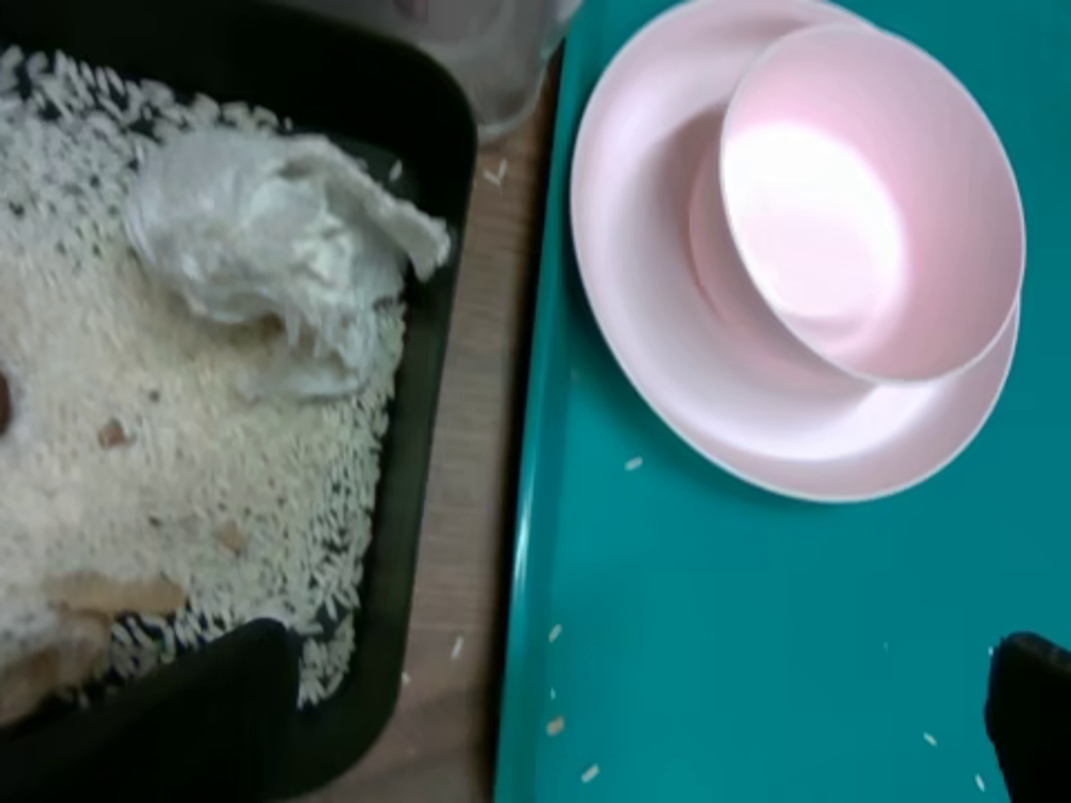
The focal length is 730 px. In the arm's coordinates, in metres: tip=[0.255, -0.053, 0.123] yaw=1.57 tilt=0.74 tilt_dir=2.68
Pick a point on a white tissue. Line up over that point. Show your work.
White tissue: pixel (268, 230)
Going straight down, the gripper lands at: (473, 591)
Offset right in the image ≈ -0.059 m
Offset up in the image ≈ 0.086 m
Image right, in the arm's axes = (cos(yaw), sin(yaw)) = (cos(1.57), sin(1.57)) = (0.001, 1.000)
Image up, in the arm's axes = (-sin(yaw), cos(yaw)) = (-1.000, 0.001)
Move = offset right × image right + offset up × image up = -0.059 × (0.001, 1.000) + 0.086 × (-1.000, 0.001) = (-0.086, -0.059) m
New position = tip + move = (0.255, -0.053) + (-0.086, -0.059) = (0.169, -0.112) m
Distance to move = √((-0.086)² + (-0.059)²) = 0.104 m
Already lined up (within 0.02 m)? 0.104 ≥ 0.02, so no
